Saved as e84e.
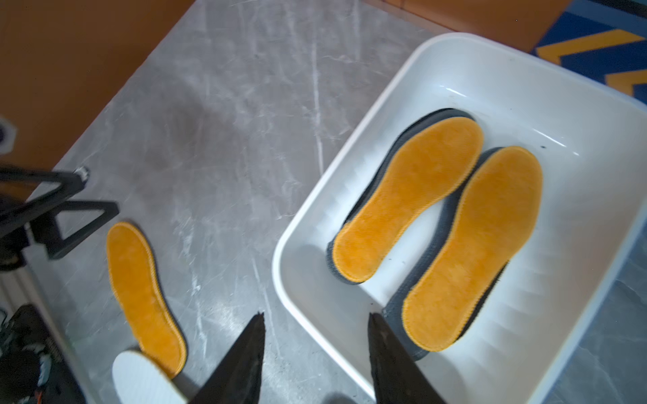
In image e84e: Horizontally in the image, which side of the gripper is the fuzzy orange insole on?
right
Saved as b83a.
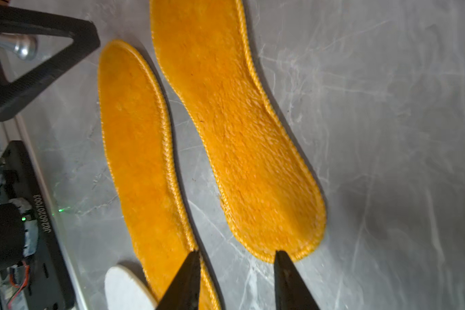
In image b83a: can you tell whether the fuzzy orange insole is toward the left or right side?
left
